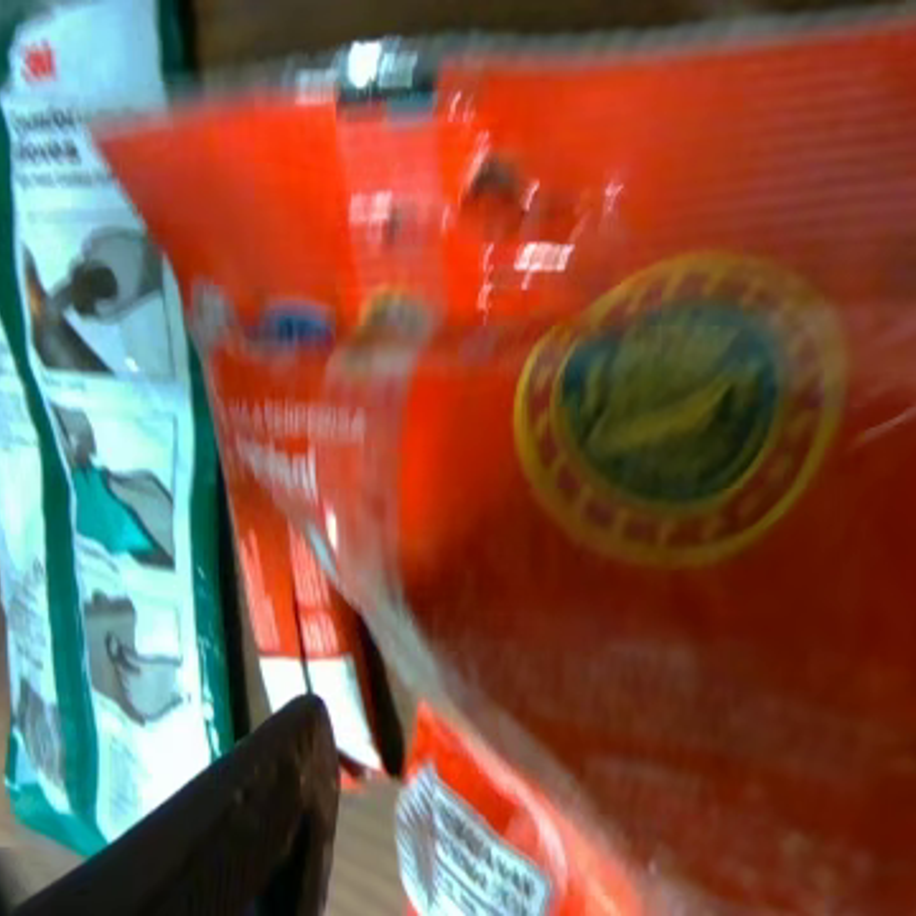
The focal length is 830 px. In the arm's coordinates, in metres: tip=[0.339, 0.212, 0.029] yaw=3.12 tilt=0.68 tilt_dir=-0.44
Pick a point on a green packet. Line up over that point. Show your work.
Green packet: pixel (97, 459)
Spot straight below the gripper: (729, 647)
Error right in the image ≈ -0.165 m
Error up in the image ≈ 0.013 m
Image right, in the arm's axes = (cos(yaw), sin(yaw)) = (cos(3.12), sin(3.12)) = (-1.000, 0.022)
Image up, in the arm's axes = (-sin(yaw), cos(yaw)) = (-0.022, -1.000)
Move = error right × image right + error up × image up = -0.165 × (-1.000, 0.022) + 0.013 × (-0.022, -1.000) = (0.165, -0.017) m
Goal = tip + move = (0.339, 0.212) + (0.165, -0.017) = (0.504, 0.195) m
Length of the move = √(0.165² + (-0.017)²) = 0.166 m
Lined up to begin with (within 0.02 m)? 0.166 ≥ 0.02, so no
